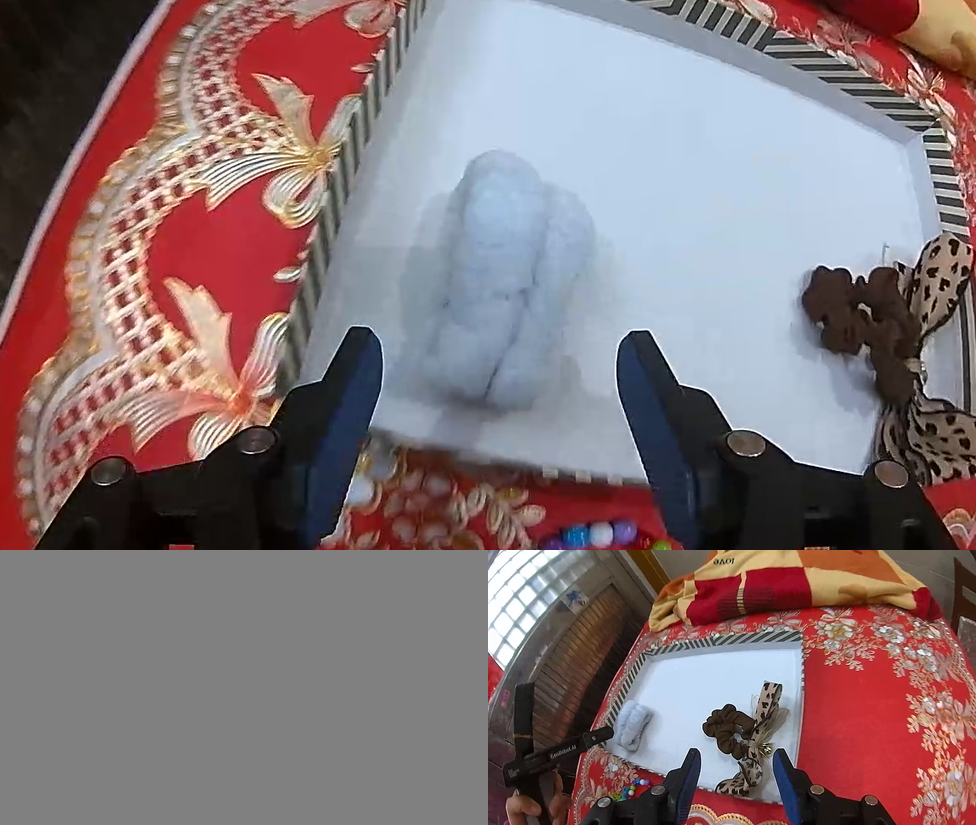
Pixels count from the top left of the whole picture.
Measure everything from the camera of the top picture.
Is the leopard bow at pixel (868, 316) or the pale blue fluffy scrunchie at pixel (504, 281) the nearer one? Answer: the pale blue fluffy scrunchie
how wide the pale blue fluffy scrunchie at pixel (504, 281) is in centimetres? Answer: 4.1 centimetres
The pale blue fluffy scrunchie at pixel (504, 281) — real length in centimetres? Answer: 7.6 centimetres
